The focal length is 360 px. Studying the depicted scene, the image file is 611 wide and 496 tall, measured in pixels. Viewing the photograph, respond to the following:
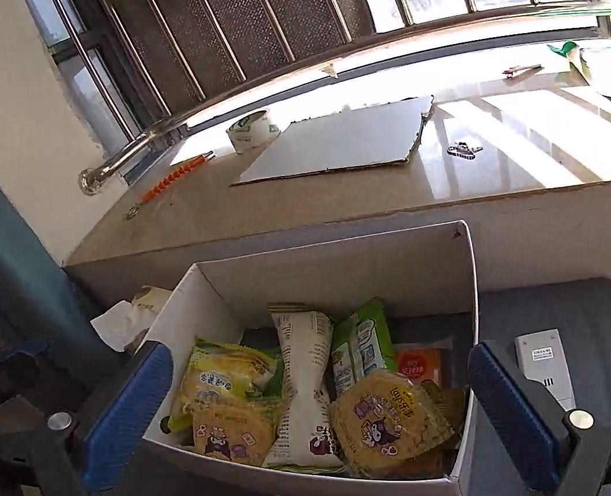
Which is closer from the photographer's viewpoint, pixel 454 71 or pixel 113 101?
pixel 454 71

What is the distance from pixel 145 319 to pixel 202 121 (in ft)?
2.239

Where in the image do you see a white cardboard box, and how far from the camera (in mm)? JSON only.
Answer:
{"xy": [324, 482], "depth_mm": 171}

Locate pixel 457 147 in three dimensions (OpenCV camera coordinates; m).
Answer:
(0.169, -0.112, 0.363)

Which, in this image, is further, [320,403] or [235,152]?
[235,152]

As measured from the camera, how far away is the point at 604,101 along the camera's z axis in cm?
31.0

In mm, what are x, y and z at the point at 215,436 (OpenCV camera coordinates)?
(-83, 172, 287)

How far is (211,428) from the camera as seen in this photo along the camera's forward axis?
0.955 ft

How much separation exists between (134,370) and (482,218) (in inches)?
11.69

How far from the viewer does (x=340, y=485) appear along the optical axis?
169 millimetres

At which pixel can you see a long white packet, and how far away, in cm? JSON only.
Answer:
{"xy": [304, 392], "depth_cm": 28.7}

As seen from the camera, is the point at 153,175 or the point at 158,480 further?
the point at 153,175

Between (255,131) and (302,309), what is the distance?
14.68 inches

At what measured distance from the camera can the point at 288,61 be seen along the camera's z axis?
68.4 centimetres

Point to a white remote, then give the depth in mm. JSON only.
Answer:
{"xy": [547, 369], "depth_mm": 237}

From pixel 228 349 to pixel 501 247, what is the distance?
0.291 metres

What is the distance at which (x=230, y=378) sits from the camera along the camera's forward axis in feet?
1.071

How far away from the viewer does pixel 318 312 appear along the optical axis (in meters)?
0.360

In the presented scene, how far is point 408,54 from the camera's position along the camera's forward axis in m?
0.695

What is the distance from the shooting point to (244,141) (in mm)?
628
